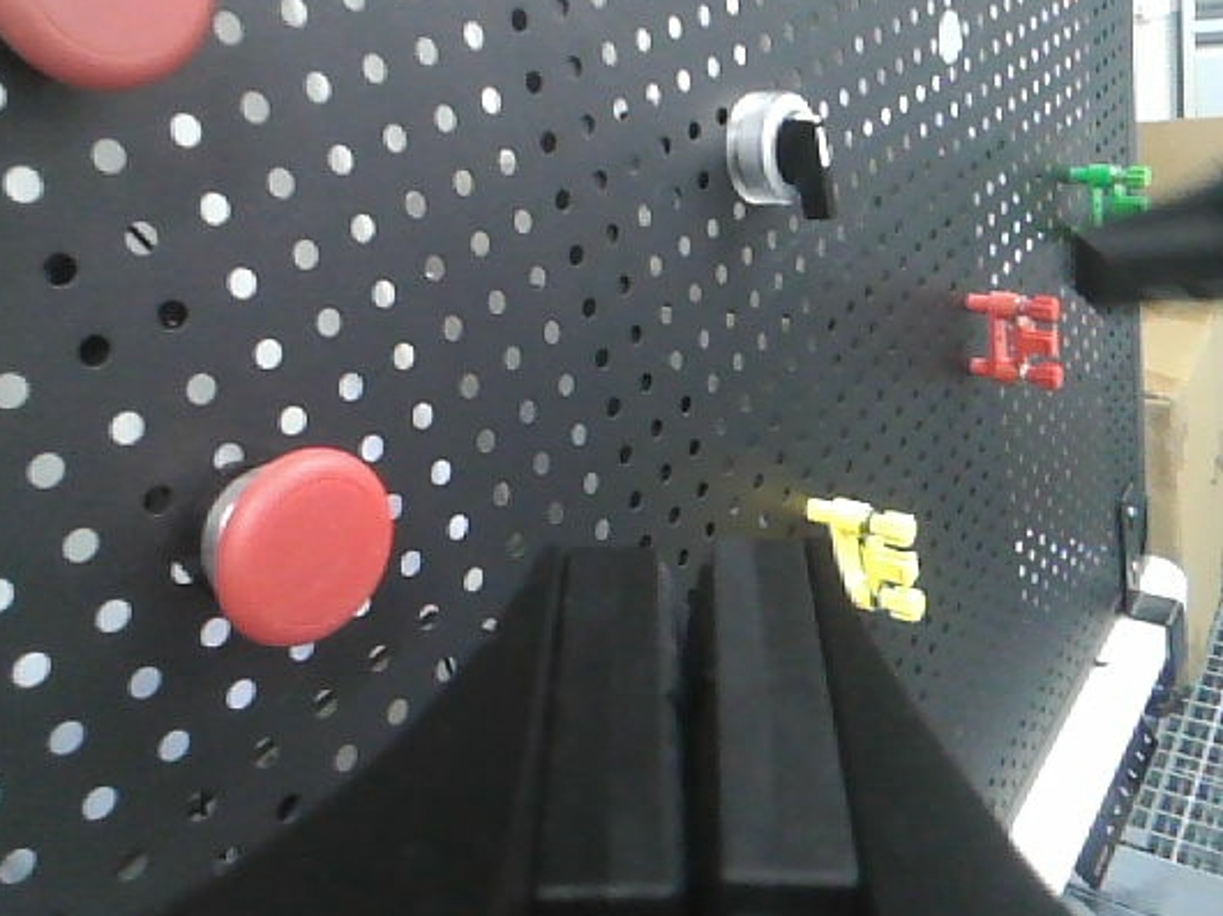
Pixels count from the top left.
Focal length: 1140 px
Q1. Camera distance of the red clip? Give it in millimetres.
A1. 520

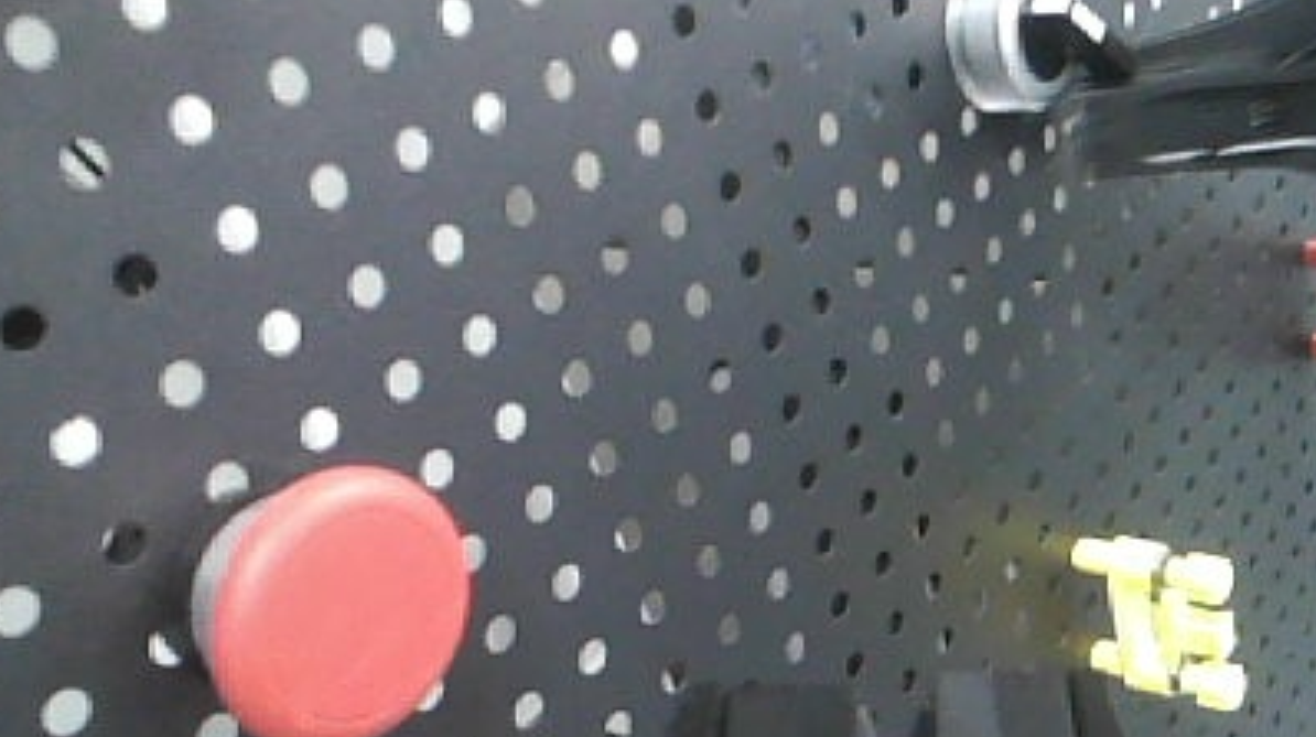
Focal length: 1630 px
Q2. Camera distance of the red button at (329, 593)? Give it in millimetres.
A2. 229

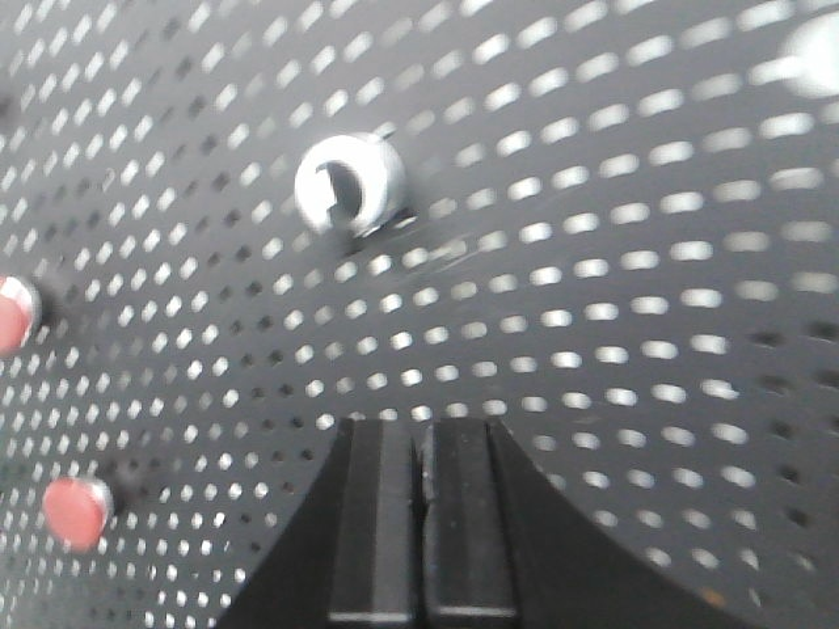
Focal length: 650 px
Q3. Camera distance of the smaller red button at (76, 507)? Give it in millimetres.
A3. 330

